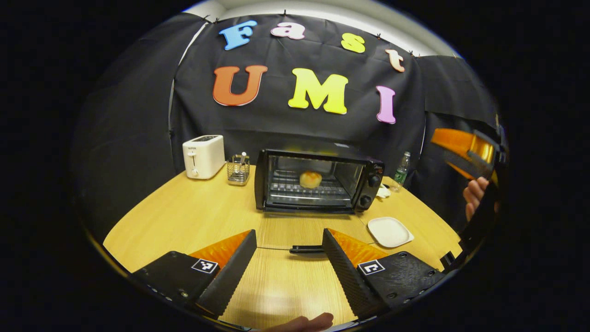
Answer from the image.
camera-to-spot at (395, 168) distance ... 0.817m.
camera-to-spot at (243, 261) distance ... 0.095m.
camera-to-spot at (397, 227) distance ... 0.318m.
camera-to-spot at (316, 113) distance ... 0.714m.
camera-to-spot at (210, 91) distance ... 0.616m.
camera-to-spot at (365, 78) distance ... 0.657m.
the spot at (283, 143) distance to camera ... 0.427m.
